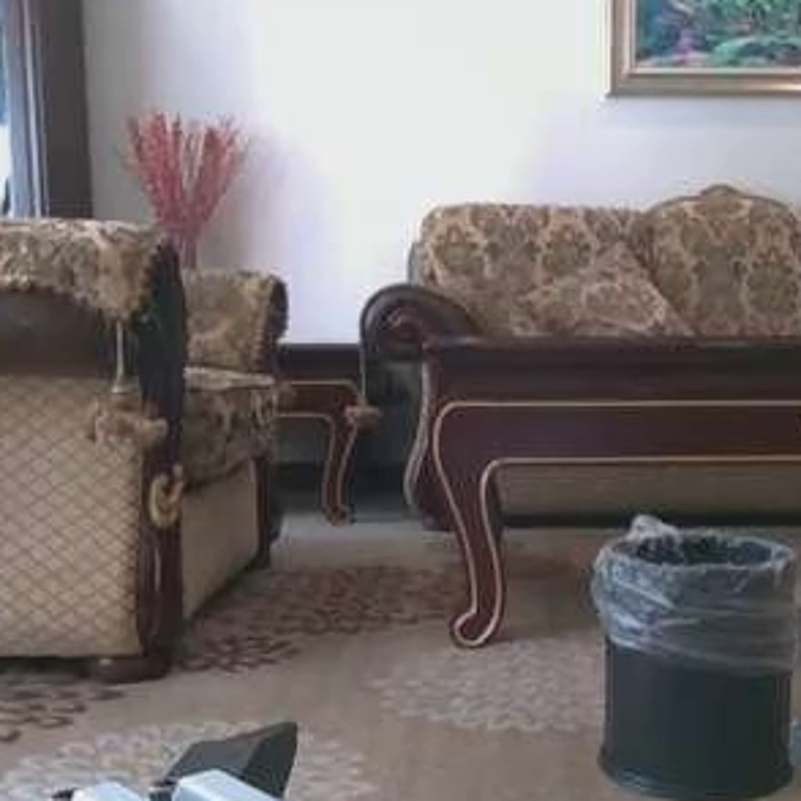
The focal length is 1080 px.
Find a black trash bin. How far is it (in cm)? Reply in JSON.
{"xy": [696, 606], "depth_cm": 113.7}
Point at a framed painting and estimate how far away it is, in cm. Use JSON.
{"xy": [726, 4], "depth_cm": 362.6}
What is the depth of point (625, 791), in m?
1.197
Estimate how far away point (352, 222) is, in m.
3.721
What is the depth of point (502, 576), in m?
1.774
